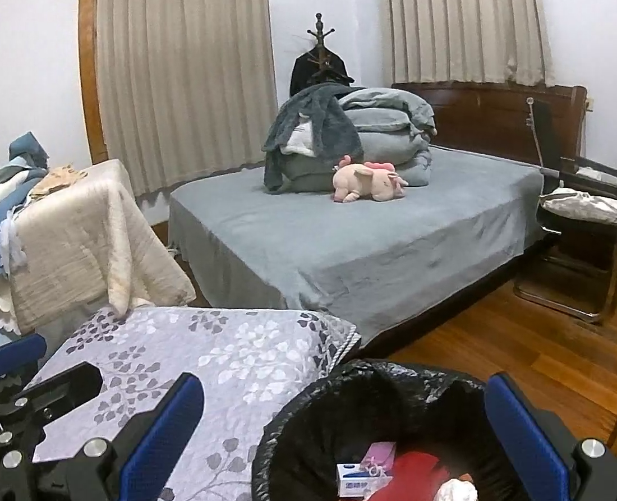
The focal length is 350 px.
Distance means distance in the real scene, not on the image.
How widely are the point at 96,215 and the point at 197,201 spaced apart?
115.9cm

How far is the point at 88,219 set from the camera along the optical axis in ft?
2.268

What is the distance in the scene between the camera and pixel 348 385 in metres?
0.430

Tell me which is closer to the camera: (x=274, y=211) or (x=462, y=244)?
(x=462, y=244)

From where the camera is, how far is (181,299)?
918 millimetres

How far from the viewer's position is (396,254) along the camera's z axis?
3.457ft

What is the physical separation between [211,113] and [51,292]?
7.437 ft

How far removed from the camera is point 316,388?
0.418 meters

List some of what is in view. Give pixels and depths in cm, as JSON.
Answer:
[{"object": "black bag", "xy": [271, 498], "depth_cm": 28.0}, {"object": "crumpled white wad", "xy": [456, 498], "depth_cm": 30.1}, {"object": "small white-and-blue box", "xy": [358, 482], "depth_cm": 38.3}]

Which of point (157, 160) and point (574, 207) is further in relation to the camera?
point (157, 160)

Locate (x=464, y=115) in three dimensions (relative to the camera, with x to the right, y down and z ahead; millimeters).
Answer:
(1164, -1069, 2319)

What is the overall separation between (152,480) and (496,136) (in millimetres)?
2637

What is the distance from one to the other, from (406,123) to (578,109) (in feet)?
4.189

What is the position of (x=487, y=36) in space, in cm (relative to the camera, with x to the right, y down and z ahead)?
(121.2, -157.8, 186.7)

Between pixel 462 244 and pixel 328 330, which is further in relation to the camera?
pixel 462 244

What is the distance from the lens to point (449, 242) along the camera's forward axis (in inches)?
46.19

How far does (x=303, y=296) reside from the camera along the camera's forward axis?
88.3 centimetres

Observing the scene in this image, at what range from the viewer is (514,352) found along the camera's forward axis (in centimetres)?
108.8
